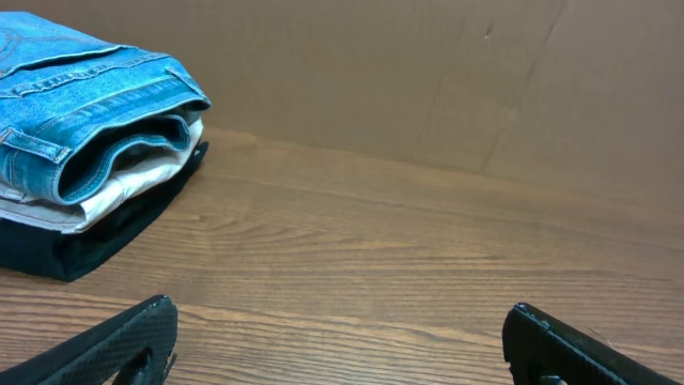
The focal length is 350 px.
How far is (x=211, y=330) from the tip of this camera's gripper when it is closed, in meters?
0.213

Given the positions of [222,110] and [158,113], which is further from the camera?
[222,110]

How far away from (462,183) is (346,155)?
0.690ft

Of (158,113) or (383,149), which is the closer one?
(158,113)

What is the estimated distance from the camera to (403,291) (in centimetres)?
35.2

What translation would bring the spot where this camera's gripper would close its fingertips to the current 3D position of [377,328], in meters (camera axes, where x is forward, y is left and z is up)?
(0.210, -0.032, -0.085)

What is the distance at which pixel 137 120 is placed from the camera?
11.03 inches

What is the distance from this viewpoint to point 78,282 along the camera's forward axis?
0.914ft

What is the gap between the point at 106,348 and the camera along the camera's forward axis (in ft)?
0.223

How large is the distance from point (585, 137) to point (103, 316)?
768mm

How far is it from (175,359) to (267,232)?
0.163 meters

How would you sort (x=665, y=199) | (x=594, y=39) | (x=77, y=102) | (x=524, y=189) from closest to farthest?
1. (x=77, y=102)
2. (x=594, y=39)
3. (x=524, y=189)
4. (x=665, y=199)

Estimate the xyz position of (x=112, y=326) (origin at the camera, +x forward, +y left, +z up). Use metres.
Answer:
(0.072, 0.048, -0.028)

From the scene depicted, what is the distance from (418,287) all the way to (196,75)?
0.456m

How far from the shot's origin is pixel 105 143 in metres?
0.273

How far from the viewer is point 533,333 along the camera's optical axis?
8.2 cm

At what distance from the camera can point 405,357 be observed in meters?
0.286

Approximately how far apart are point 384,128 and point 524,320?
1.787 ft

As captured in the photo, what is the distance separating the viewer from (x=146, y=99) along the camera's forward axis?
0.304 m

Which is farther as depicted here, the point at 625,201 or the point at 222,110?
the point at 625,201

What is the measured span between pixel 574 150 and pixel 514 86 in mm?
196

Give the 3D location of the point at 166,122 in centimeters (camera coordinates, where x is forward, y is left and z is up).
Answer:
(32.4, 16.6, 6.7)

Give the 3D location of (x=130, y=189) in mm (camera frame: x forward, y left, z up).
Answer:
(300, 185, 3)

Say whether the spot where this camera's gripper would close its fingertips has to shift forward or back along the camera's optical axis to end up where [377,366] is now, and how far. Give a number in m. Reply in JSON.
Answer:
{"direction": "forward", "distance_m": 0.179}

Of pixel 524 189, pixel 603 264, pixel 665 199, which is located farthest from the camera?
pixel 665 199

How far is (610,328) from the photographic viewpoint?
37.1 cm

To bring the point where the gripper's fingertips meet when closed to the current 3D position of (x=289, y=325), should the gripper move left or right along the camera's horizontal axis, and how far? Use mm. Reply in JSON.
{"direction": "left", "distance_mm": 44}
